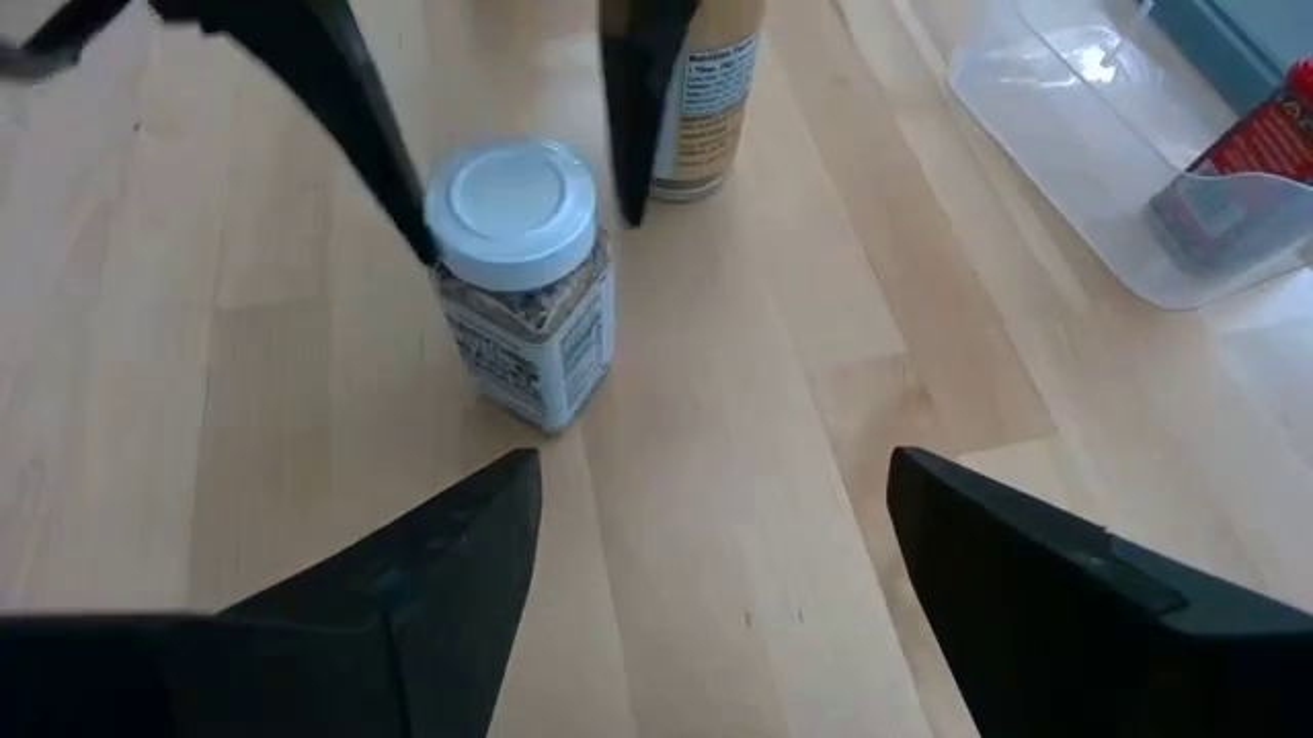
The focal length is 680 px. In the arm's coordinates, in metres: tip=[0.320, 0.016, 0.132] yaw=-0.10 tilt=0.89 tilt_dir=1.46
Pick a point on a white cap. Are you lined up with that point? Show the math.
White cap: pixel (513, 191)
Where the gripper would land, going straight down: (685, 631)
Offset right in the picture ≈ -0.049 m
Offset up in the picture ≈ 0.093 m
Picture right, in the arm's axes = (cos(yaw), sin(yaw)) = (cos(-0.10), sin(-0.10)) = (0.995, -0.100)
Picture up, in the arm's axes = (-sin(yaw), cos(yaw)) = (0.100, 0.995)
Move = offset right × picture right + offset up × picture up = -0.049 × (0.995, -0.100) + 0.093 × (0.100, 0.995) = (-0.039, 0.097) m
Goal = tip + move = (0.320, 0.016) + (-0.039, 0.097) = (0.281, 0.113) m
Length of the move = √((-0.039)² + 0.097²) = 0.105 m
Lined up (within 0.02 m)? 0.105 ≥ 0.02, so no
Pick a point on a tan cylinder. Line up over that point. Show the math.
Tan cylinder: pixel (719, 54)
Where the gripper would land, going straight down: (685, 631)
Offset right in the picture ≈ 0.012 m
Offset up in the picture ≈ 0.182 m
Picture right, in the arm's axes = (cos(yaw), sin(yaw)) = (cos(-0.10), sin(-0.10)) = (0.995, -0.100)
Picture up, in the arm's axes = (-sin(yaw), cos(yaw)) = (0.100, 0.995)
Move = offset right × picture right + offset up × picture up = 0.012 × (0.995, -0.100) + 0.182 × (0.100, 0.995) = (0.030, 0.180) m
Goal = tip + move = (0.320, 0.016) + (0.030, 0.180) = (0.350, 0.196) m
Length of the move = √(0.030² + 0.180²) = 0.182 m
Already lined up (within 0.02 m)? 0.182 ≥ 0.02, so no
